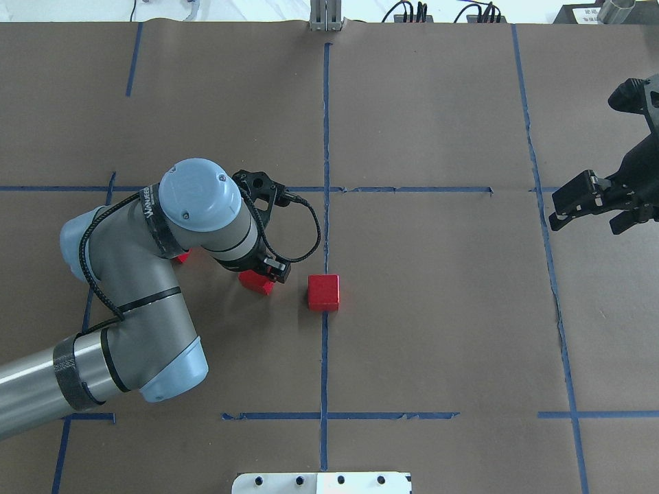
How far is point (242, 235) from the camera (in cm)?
58.1
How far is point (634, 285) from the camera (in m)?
0.835
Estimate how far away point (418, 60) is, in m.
1.008
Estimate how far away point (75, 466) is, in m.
0.730
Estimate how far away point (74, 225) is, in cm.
51.1
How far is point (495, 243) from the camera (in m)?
0.861
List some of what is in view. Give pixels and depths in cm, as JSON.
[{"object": "metal cup", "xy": [613, 12], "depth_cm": 107.6}, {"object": "aluminium frame post", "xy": [325, 15], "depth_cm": 99.0}]
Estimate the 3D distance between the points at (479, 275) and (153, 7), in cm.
101.9
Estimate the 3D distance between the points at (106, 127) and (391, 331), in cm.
67.2
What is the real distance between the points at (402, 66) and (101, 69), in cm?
62.1
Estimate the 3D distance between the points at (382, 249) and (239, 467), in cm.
42.2
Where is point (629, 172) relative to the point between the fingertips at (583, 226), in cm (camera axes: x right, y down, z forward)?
-1.0, -5.2, -11.6
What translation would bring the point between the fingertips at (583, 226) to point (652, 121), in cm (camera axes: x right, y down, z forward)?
-0.4, -10.0, -14.5
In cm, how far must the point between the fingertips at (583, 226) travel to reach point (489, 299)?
23.6
